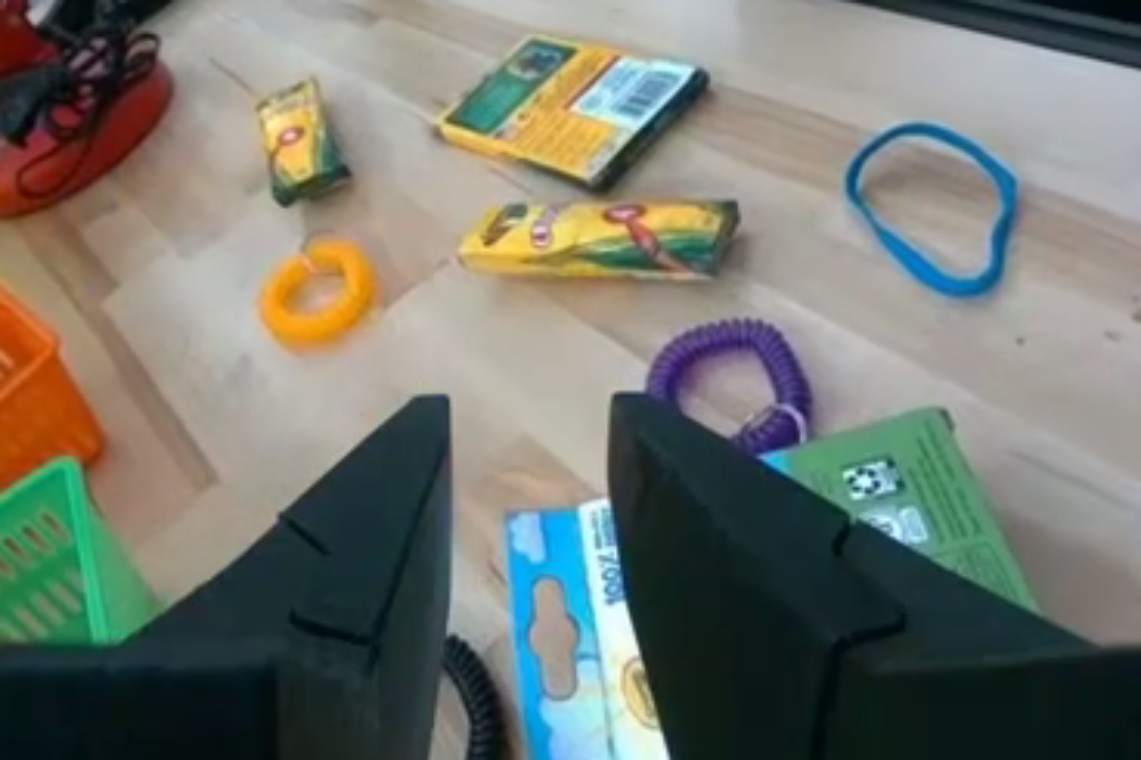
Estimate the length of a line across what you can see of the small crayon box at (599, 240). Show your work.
Actual size ~ 9.7 cm
Endpoints: (463, 240), (730, 240)
Apparent size = 730 - 463 = 267 px
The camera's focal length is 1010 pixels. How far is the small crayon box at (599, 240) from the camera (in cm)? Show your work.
Distance from the camera = focal length * actual size / apparent size = 1010 * 9.7 / 267 = 36.7 cm
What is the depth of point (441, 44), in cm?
52.9
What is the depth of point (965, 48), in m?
0.373
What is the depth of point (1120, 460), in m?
0.248
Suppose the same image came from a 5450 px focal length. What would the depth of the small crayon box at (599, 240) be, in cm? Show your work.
Distance from the camera = focal length * actual size / apparent size = 5450 * 9.7 / 267 = 198.0 cm
